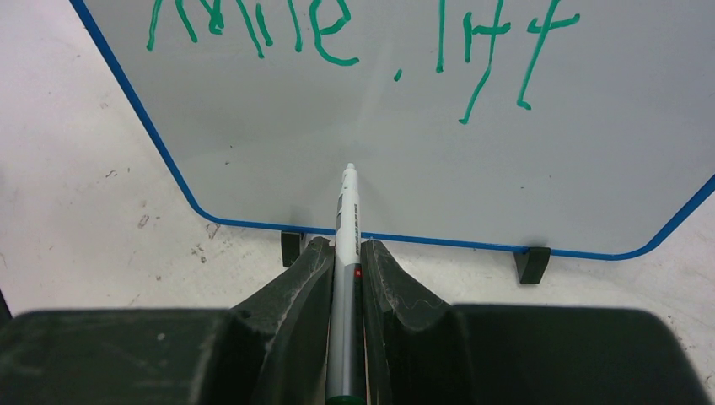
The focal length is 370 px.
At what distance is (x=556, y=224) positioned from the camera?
217 millimetres

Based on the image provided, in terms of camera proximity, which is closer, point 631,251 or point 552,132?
point 552,132

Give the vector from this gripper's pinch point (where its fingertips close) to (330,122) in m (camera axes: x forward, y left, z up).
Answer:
(0.037, 0.009, 0.058)

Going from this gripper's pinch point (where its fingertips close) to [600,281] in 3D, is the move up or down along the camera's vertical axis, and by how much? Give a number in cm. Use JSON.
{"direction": "down", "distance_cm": 3.6}

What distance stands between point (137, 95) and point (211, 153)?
0.155 ft

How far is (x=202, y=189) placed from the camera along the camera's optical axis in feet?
0.792

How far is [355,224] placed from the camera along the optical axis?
5.80 inches

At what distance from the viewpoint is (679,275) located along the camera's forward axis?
0.808 ft

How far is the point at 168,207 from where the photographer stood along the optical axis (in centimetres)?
29.5

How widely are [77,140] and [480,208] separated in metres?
0.355

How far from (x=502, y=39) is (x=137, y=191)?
0.967 feet

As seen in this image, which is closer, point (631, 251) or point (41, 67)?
point (631, 251)

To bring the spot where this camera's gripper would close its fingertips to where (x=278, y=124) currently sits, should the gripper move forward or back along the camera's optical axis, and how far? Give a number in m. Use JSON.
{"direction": "forward", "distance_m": 0.042}

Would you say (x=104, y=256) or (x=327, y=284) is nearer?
(x=327, y=284)

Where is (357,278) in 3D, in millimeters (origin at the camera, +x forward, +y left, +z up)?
(116, -1, -24)

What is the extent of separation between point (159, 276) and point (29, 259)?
11.1cm

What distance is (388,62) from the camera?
15.6 cm

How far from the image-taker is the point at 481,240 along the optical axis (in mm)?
239

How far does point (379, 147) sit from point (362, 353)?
0.121 m

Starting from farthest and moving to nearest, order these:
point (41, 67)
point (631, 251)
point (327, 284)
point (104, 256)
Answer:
point (41, 67) > point (104, 256) > point (631, 251) > point (327, 284)

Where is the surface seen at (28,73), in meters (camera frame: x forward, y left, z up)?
(0.377, 0.340, 0.134)

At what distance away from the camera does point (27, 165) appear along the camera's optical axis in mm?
324

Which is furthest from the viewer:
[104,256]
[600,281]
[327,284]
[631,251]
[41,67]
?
[41,67]

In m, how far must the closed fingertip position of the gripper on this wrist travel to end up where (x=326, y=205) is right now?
0.091

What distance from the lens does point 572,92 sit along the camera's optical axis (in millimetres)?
153

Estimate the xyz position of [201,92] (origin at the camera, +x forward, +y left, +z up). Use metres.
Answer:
(0.183, 0.077, 0.055)
